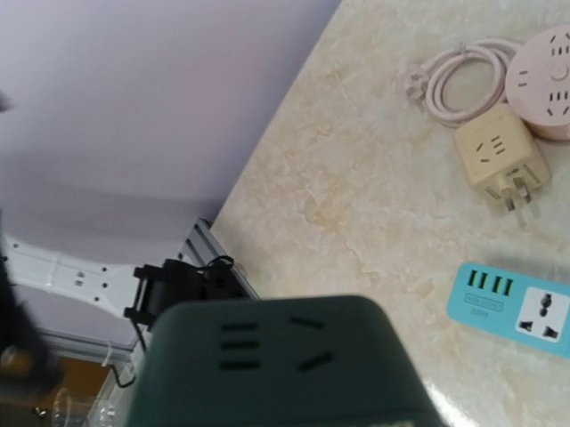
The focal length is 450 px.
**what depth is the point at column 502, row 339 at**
~33.4cm.

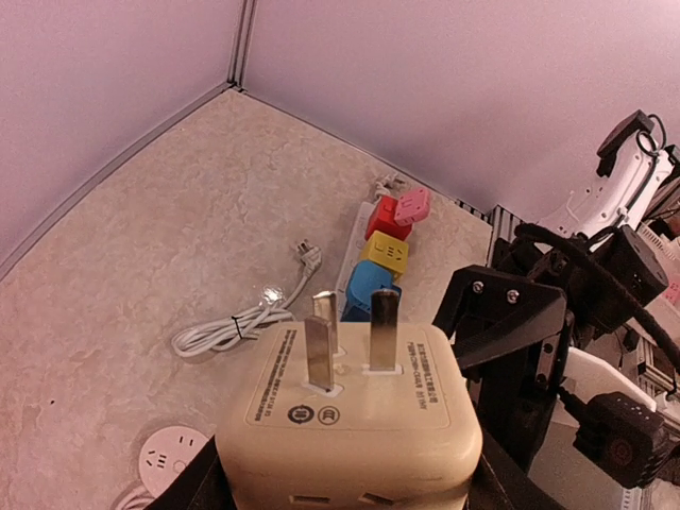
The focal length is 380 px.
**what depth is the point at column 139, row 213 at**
~56.3cm.

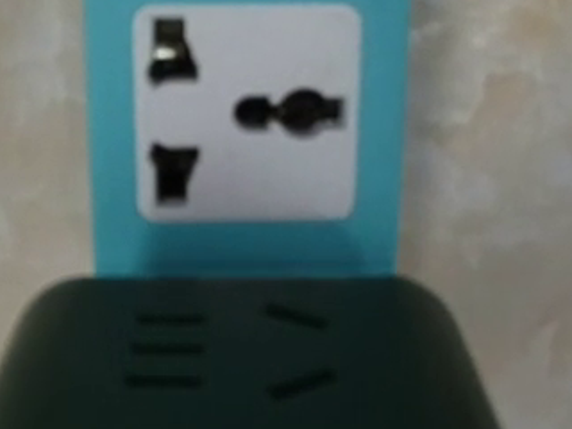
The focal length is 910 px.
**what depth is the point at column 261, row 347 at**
~10.0cm.

